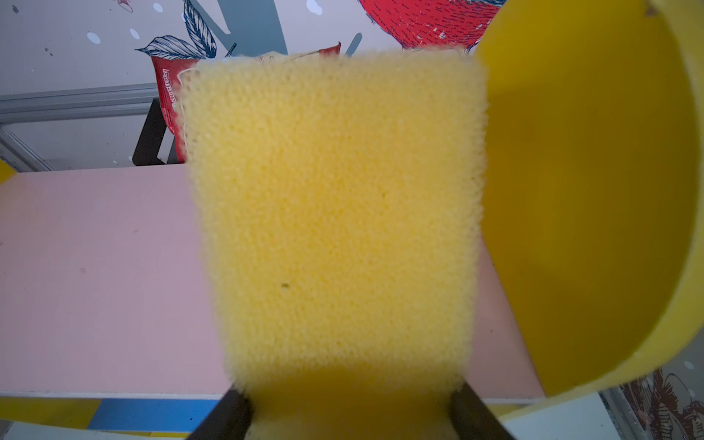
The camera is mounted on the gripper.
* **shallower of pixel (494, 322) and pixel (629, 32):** pixel (629, 32)
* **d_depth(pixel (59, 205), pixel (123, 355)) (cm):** 10
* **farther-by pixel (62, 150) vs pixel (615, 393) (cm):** 8
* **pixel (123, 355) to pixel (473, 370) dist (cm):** 20
